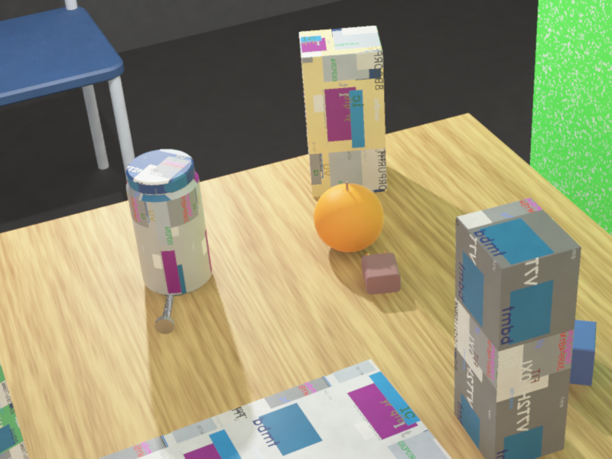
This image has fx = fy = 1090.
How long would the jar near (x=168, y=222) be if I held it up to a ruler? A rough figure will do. 15 cm
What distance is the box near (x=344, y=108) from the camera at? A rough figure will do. 121 cm
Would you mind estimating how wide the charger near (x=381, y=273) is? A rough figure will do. 4 cm
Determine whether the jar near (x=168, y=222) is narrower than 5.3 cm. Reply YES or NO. NO
